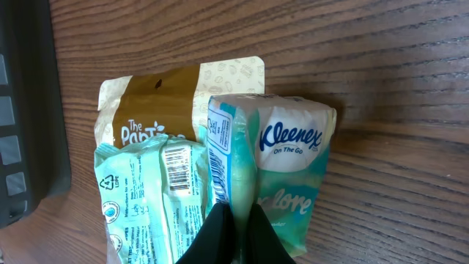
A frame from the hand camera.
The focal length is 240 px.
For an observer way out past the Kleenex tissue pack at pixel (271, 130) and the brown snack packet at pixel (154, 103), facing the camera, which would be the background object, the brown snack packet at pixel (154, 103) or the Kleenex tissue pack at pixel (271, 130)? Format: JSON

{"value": "the Kleenex tissue pack"}

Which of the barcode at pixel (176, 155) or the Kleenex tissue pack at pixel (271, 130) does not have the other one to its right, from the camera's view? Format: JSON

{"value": "the Kleenex tissue pack"}

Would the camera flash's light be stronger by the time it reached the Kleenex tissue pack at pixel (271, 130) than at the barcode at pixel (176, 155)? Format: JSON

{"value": "yes"}

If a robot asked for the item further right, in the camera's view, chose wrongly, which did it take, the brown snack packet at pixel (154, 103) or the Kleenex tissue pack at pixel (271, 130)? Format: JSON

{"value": "the brown snack packet"}

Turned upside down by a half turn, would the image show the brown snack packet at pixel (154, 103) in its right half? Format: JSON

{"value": "yes"}

